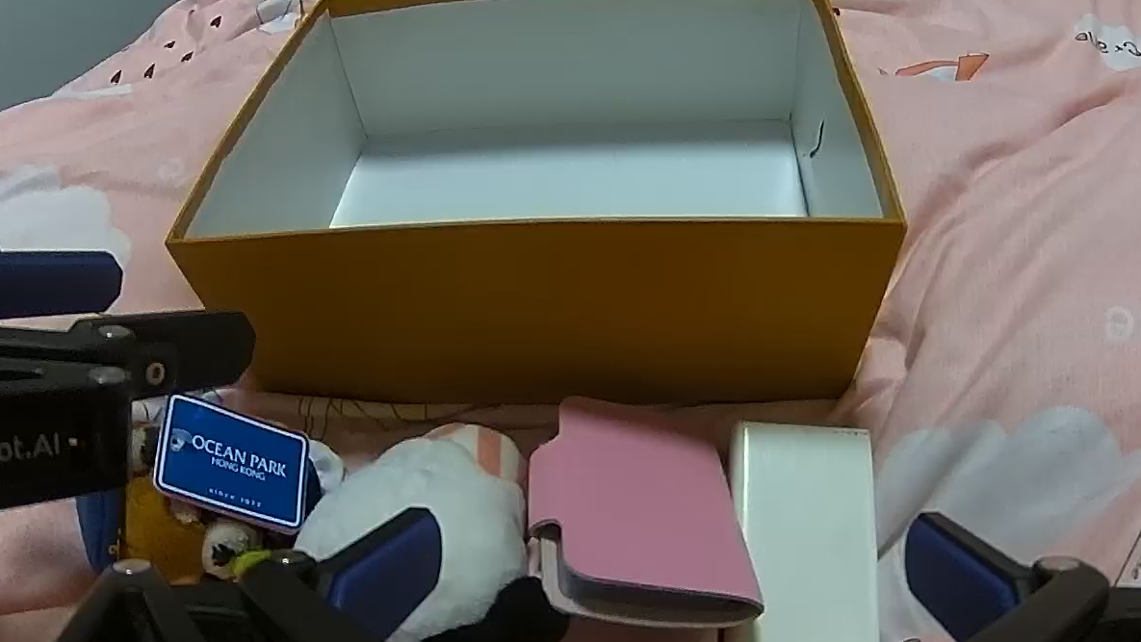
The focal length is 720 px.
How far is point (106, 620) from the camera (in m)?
0.061
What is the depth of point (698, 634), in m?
0.248
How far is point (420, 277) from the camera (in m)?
0.264
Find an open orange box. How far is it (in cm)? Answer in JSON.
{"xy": [542, 304], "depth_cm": 27.9}
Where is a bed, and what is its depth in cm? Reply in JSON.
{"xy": [1072, 101], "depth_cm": 41.8}
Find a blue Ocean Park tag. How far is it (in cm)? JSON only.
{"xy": [233, 472], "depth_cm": 22.1}
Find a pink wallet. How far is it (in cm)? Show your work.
Location: (640, 516)
Endpoints: (528, 502), (740, 528)
Apparent span = sqrt((740 - 528)^2 + (528 - 502)^2) = 214 px
Physical span: about 8.0 cm
Distance from the camera = focal length * physical span / apparent span = 720 * 8.0 / 214 = 26.9 cm
